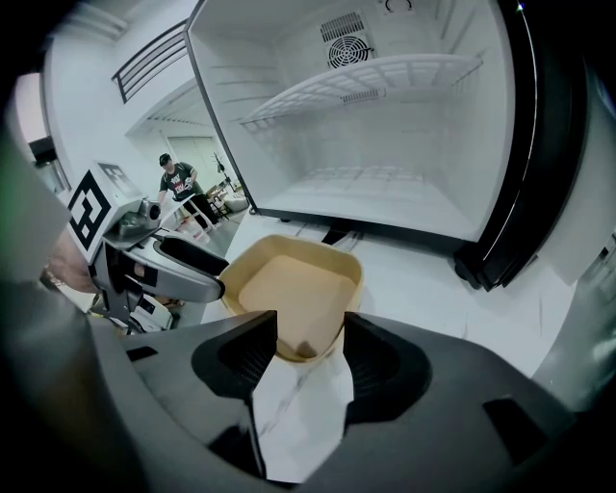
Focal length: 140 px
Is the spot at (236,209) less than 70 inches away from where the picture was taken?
No
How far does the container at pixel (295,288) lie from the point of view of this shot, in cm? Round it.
Around 15 centimeters
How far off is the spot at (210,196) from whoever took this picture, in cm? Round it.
Around 329 centimeters
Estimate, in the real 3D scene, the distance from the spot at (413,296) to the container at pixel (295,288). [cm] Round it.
Around 14 centimeters
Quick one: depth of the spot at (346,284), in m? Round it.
Around 0.14 meters
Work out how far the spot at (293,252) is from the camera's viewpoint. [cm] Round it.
Around 18 centimeters
